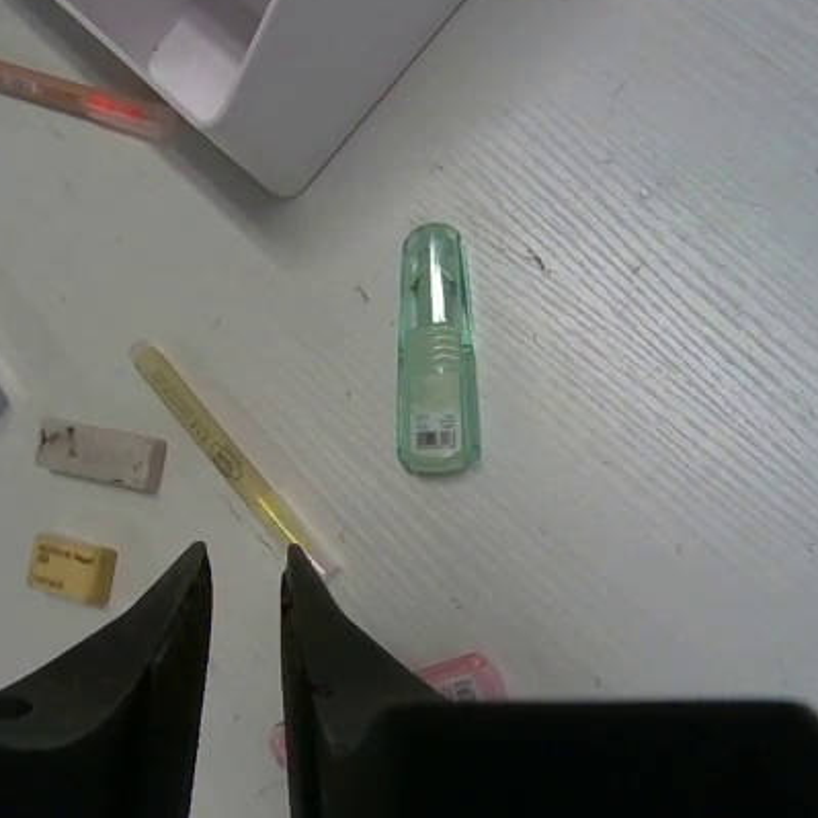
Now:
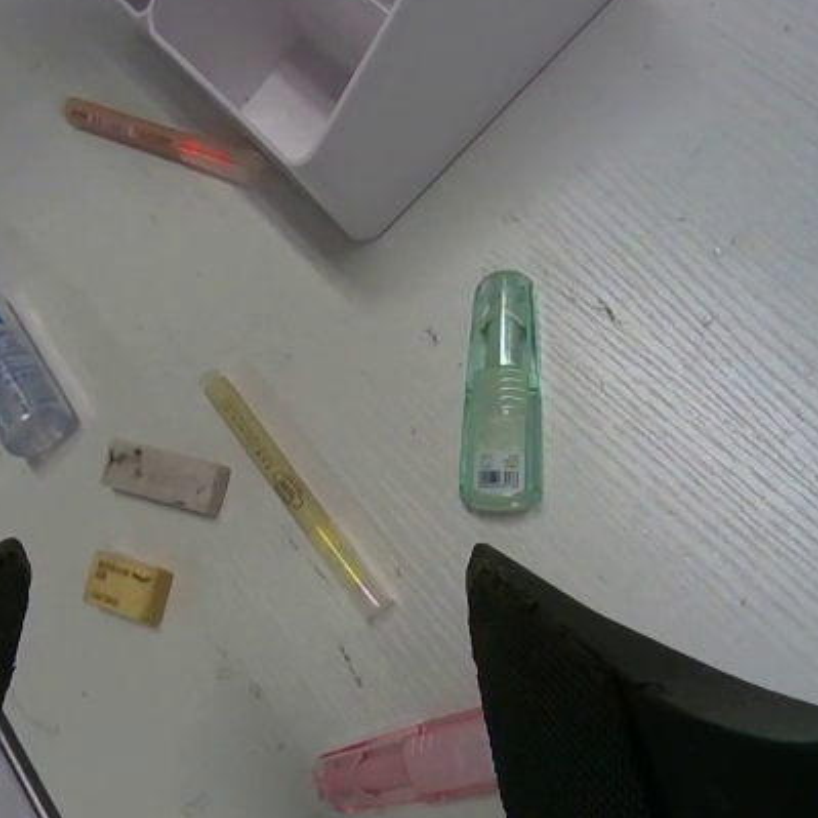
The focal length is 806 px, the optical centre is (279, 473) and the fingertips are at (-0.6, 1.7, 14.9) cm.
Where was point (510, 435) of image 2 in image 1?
[445, 395]
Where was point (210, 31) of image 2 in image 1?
out of view
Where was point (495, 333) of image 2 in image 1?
[425, 289]
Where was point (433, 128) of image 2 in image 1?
[349, 76]
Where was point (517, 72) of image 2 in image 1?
[434, 10]
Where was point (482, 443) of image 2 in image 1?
[418, 404]
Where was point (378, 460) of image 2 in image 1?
[315, 425]
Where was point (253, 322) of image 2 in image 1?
[178, 288]
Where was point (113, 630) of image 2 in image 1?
[61, 613]
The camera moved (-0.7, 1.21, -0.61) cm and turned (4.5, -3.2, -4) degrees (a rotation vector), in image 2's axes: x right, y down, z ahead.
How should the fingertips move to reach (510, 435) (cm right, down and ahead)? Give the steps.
Match in image 1: (445, 395)
Lens distortion: small
Corrected for the turn = (445, 395) rotated by (-4.5, 3.2, 4) degrees = (495, 471)
Disparity in y = 471 - 435 = 36 px
Pixels from centre = 471 - 473 = -2 px
Depth = (focal length * move down - pixels from centre * move ahead) / disparity = (806 * 1.21 - (-2) * (-0.61)) / 36 = (975.26 - 1.22) / 36 = 974.04 / 36 = 27.1 cm
Right of the camera = (x - centre x) * depth / focal length = (510 - 279) * 27.1 / 806 = 7.8 cm
Down from the camera = (y - centre y) * depth / focal length = (435 - 473) * 27.1 / 806 = -1.3 cm
Offset = (right, down, depth) - fingertips = (7.8, -1.3, 27.1) - (-0.6, 1.7, 14.9) = (8.4, -3.0, 12.2) cm
Is that point where the fingertips would close? no
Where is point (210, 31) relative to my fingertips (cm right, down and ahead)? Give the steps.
Match in image 1: out of view, so can't triangulate
Depth by eye: about 30.3 cm
Right of the camera: about -2.6 cm
Down from the camera: about -16.8 cm
Offset = (right, down, depth) - fingertips = (-2.6, -16.8, 30.3) - (-0.6, 1.7, 14.9) = (-2.0, -18.5, 15.4) cm
Is that point where the fingertips would close? no
